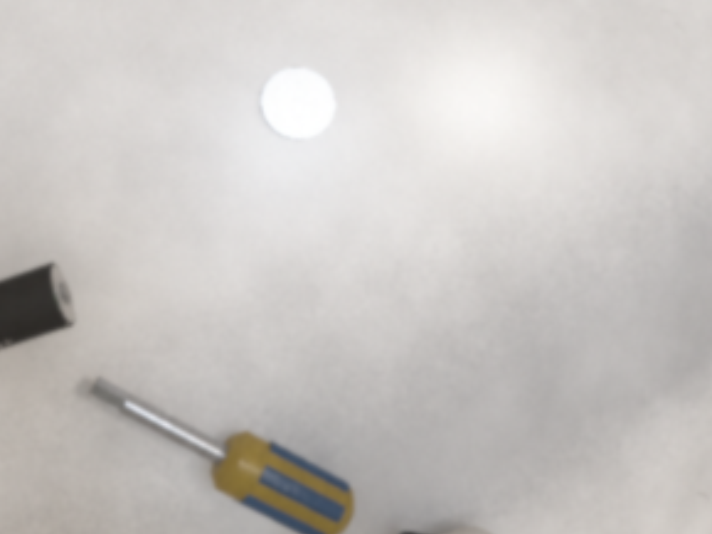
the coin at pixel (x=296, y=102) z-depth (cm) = 17.4
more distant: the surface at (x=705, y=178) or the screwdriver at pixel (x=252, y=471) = surface at (x=705, y=178)
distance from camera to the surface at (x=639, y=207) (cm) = 20.8
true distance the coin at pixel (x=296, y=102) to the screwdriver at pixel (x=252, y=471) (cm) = 10.2
